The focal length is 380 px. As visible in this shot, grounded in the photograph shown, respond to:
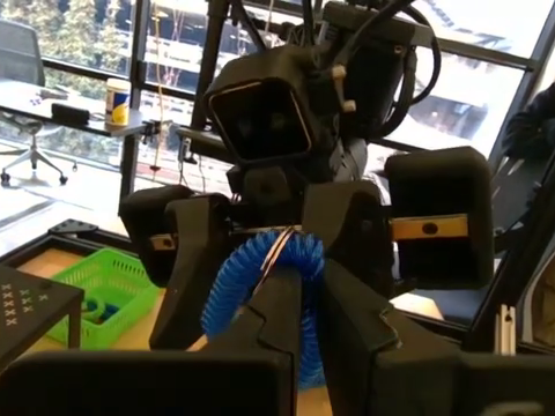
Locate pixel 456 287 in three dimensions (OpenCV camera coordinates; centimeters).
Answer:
(7.9, 3.5, 16.5)

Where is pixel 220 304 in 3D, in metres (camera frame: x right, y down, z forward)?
(-0.017, 0.028, 0.109)

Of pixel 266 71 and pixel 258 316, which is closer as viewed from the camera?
pixel 258 316

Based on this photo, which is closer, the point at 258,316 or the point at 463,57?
the point at 258,316

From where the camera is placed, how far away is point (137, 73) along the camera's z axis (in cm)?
313.3

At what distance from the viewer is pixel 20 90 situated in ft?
7.081

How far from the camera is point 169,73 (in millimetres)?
3163

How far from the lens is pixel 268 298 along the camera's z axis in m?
0.078

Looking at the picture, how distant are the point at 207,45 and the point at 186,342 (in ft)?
3.504

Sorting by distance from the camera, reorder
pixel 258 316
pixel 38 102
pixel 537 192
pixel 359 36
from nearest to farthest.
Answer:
pixel 258 316
pixel 359 36
pixel 537 192
pixel 38 102

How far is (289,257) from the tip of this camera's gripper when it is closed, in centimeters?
1.4

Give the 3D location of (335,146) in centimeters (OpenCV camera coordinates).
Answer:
(3.1, -3.3, 20.4)

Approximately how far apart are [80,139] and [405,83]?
3.552 meters

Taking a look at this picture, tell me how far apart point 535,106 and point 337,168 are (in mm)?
1693

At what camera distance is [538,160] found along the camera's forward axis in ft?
4.794

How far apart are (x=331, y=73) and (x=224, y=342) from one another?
0.151 meters

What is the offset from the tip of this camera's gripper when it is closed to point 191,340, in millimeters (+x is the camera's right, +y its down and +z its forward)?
(-42, 31, 34)

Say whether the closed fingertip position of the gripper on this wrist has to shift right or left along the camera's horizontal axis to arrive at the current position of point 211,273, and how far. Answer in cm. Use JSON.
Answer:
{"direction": "left", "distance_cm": 3.8}

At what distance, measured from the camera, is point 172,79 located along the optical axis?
3.174 m

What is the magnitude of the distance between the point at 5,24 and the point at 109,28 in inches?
28.90

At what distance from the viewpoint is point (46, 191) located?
2777 millimetres

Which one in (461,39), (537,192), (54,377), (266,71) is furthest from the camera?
(461,39)

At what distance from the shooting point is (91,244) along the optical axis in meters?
0.643

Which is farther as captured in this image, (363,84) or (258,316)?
(363,84)

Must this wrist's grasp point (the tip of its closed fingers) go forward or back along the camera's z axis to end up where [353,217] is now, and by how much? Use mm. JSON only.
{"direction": "forward", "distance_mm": 46}

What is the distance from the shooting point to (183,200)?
0.190 metres

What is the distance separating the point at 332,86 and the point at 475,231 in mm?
92
